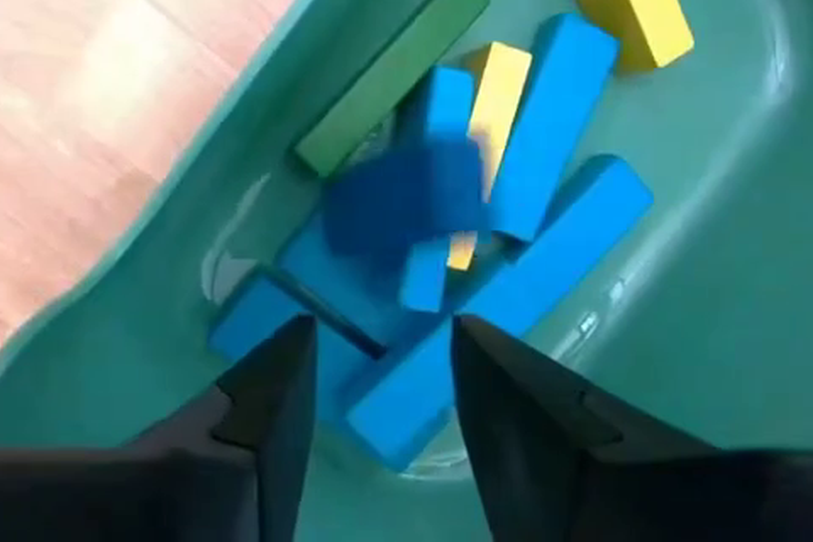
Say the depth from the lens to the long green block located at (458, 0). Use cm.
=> About 17.1 cm from the camera.
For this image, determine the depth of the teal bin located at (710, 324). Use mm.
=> 192 mm.
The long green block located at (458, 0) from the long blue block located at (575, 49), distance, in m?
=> Approximately 0.045 m.
